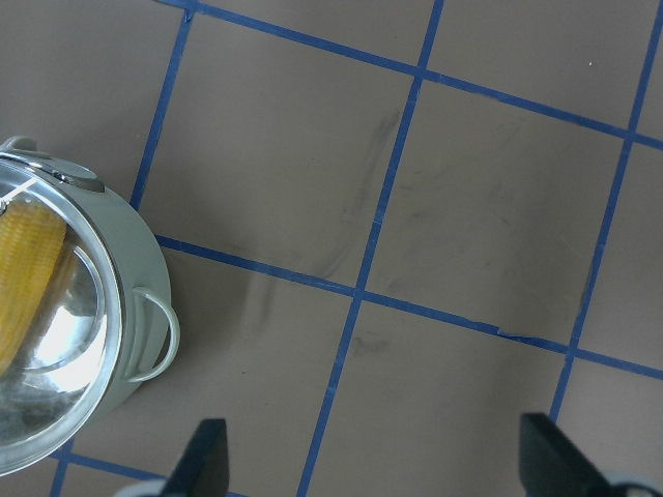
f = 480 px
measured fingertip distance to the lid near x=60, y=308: 37.6 centimetres
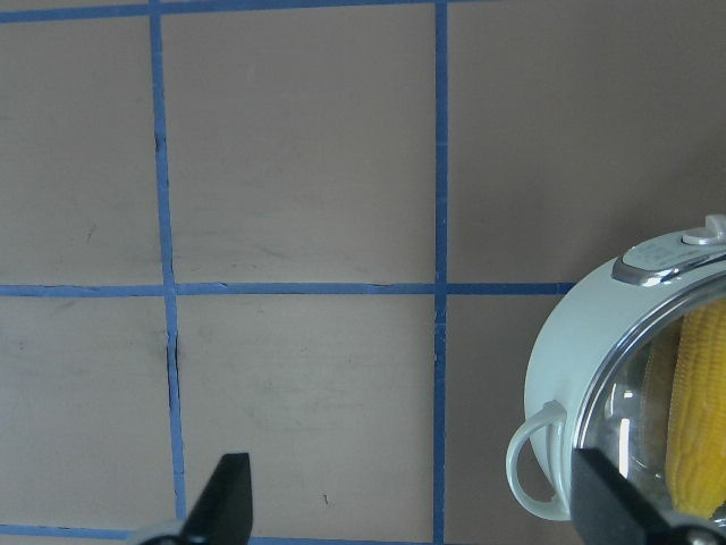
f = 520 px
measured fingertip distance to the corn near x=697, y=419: 29.4 centimetres
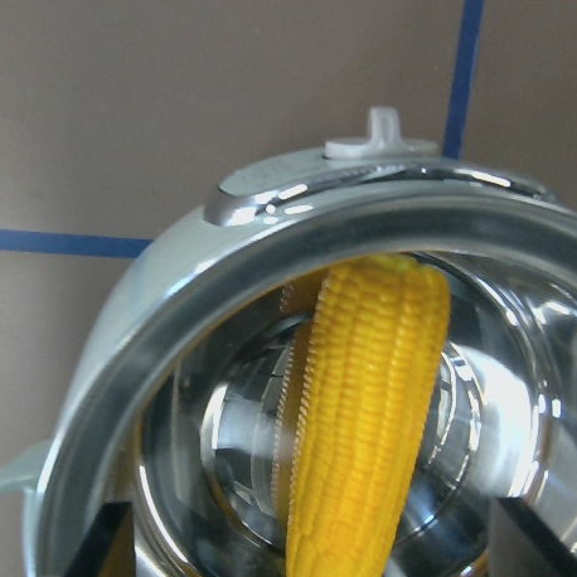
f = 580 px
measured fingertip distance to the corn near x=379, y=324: 7.8 centimetres
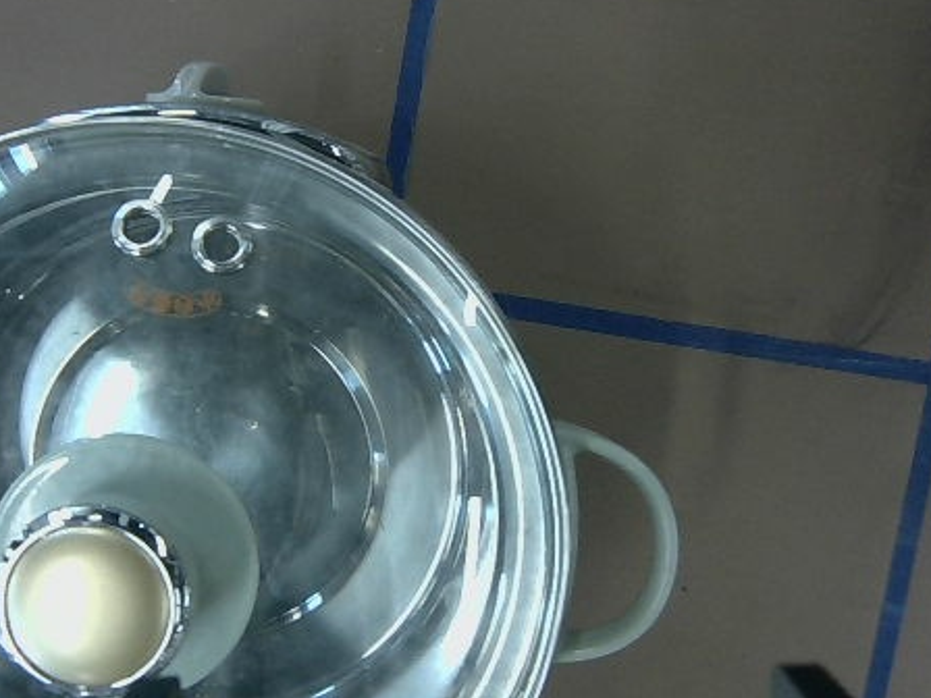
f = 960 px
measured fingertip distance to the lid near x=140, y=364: 21.8 centimetres
